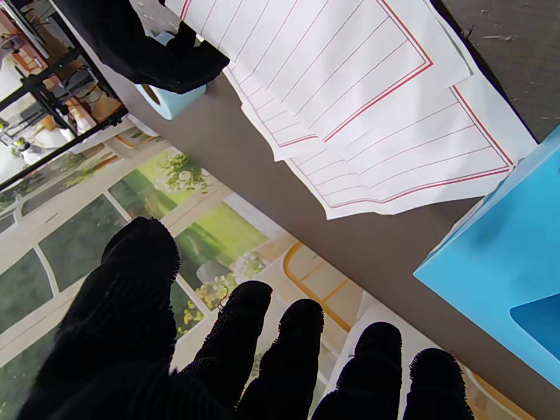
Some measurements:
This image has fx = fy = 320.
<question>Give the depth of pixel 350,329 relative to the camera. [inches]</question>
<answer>19.0 in</answer>
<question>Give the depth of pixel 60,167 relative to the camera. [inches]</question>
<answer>36.6 in</answer>
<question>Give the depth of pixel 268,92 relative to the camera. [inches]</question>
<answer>13.0 in</answer>
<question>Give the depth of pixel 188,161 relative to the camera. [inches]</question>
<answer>32.0 in</answer>
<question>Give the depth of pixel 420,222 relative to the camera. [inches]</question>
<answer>11.7 in</answer>
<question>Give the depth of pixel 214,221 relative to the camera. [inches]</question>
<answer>25.6 in</answer>
